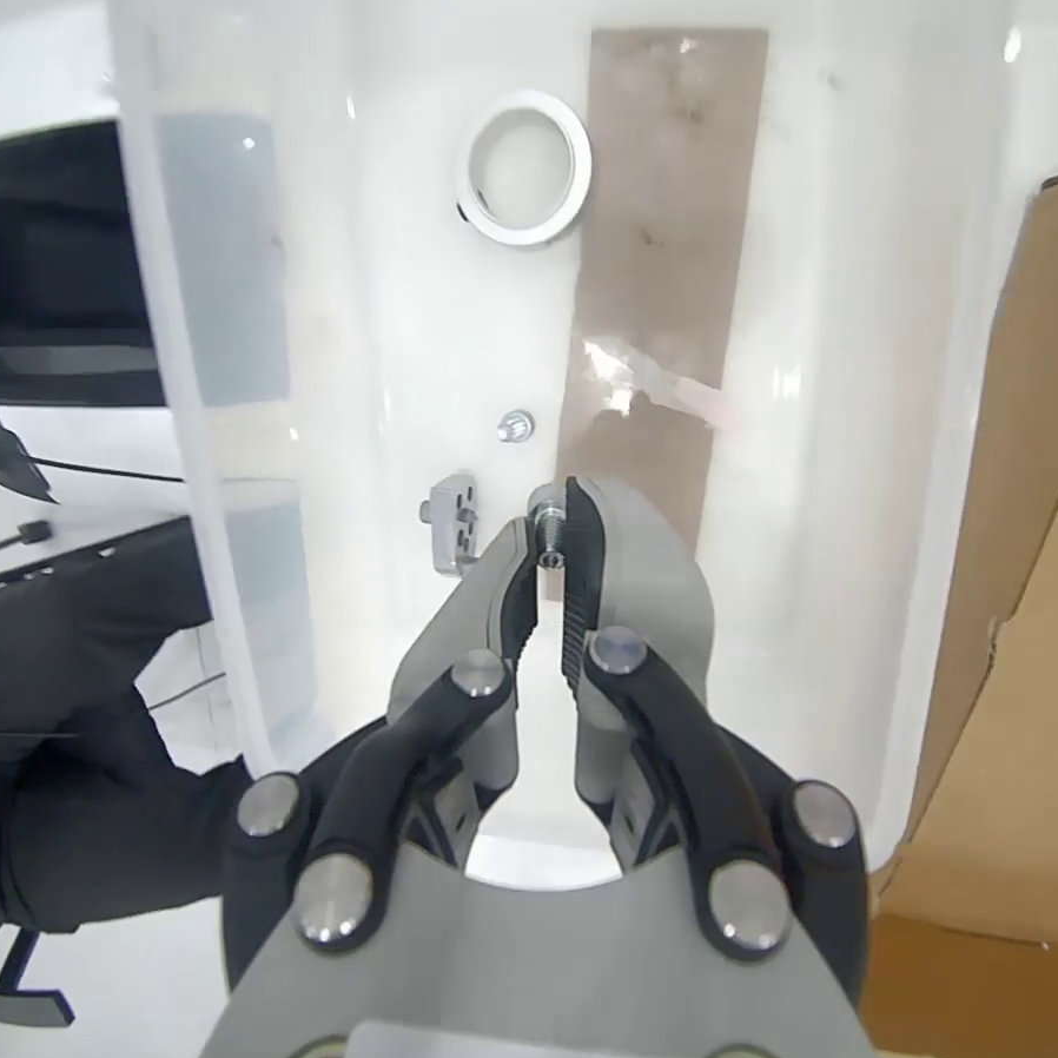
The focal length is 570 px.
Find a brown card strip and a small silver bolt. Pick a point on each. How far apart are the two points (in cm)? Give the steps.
Brown card strip: at (675, 100), depth ≈ 18.7 cm
Small silver bolt: at (518, 424), depth ≈ 22.5 cm
Gap across the image ≈ 11.6 cm
Depth gap = 22.5 - 18.7 = 3.8 cm
Straight-line distance = √(gap across the image² + depth gap²) = √(11.6² + 3.8²) = 12.2 cm
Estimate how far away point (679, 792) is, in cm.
7.0
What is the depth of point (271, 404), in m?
0.242
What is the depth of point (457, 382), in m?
0.227
